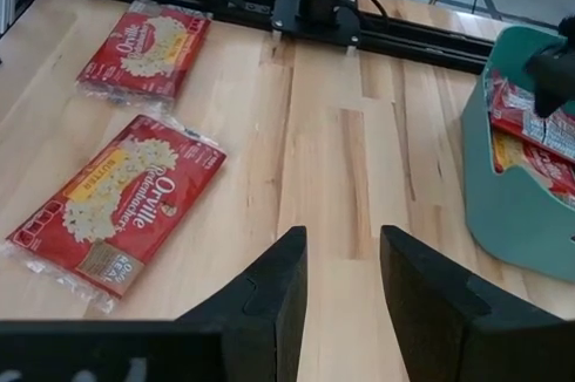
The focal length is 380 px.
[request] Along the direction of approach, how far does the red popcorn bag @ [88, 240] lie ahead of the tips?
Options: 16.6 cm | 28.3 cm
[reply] 16.6 cm
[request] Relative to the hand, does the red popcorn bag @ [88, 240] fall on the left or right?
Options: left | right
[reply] left
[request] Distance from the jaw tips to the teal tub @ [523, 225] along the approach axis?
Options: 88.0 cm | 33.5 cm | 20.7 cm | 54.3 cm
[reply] 20.7 cm
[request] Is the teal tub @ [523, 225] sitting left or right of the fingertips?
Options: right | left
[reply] right
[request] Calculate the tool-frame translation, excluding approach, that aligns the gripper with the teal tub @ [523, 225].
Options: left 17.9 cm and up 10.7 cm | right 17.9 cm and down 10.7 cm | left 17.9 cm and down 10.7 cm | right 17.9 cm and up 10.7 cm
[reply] right 17.9 cm and down 10.7 cm
